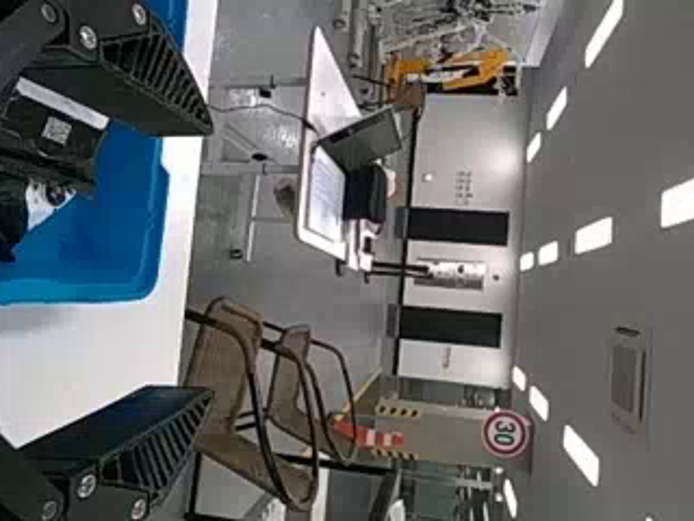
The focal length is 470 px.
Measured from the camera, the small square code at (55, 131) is 0.33 meters away.
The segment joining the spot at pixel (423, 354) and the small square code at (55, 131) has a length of 9.40 meters.
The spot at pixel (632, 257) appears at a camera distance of 4.08 meters.
